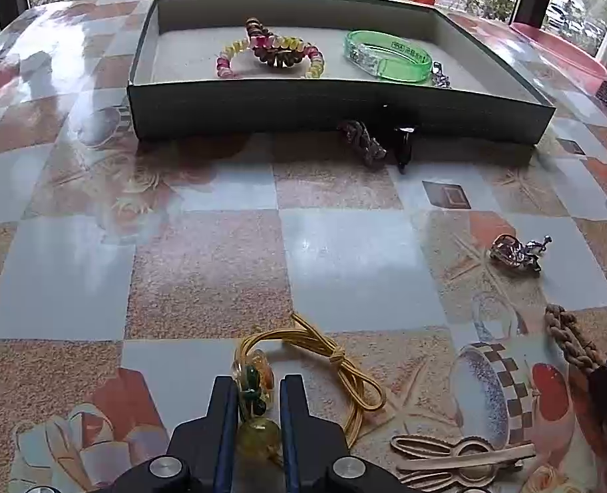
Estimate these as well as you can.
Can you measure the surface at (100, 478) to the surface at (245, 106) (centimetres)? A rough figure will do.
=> ~19cm.
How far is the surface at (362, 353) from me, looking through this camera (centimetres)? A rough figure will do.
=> ~15cm.
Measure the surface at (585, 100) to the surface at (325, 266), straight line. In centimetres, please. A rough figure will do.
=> ~41cm.
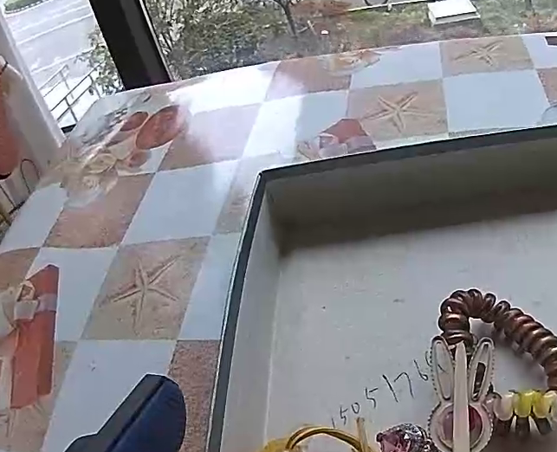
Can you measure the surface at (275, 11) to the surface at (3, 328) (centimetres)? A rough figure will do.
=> ~100cm.
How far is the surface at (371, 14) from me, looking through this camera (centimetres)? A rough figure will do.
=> ~109cm.
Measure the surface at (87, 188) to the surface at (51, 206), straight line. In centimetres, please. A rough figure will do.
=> ~3cm.
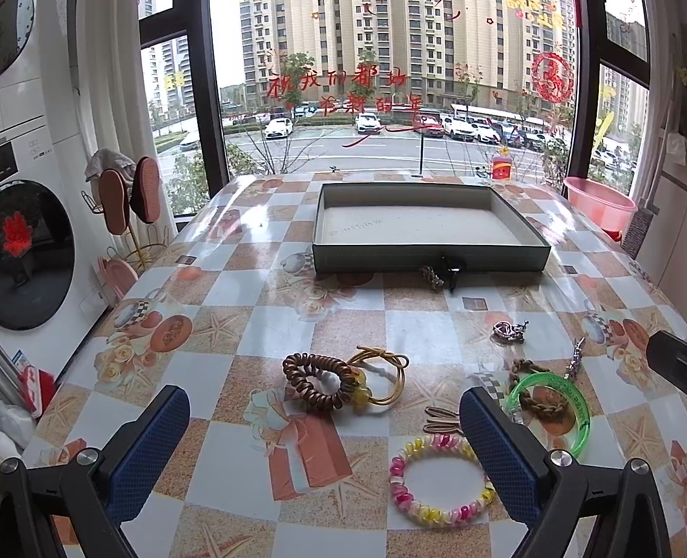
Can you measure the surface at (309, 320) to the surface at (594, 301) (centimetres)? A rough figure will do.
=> ~33cm.
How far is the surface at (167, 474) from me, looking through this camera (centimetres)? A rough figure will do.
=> ~16cm.
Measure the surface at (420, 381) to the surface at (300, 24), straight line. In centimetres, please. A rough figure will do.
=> ~138cm.
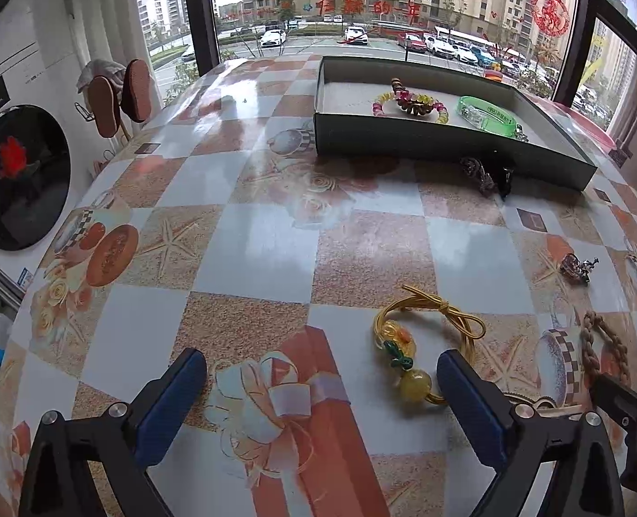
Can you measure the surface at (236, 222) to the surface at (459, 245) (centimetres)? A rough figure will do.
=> ~13cm.
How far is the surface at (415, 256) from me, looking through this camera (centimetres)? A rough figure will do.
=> ~15cm.
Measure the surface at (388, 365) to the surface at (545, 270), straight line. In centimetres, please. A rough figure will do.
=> ~13cm.
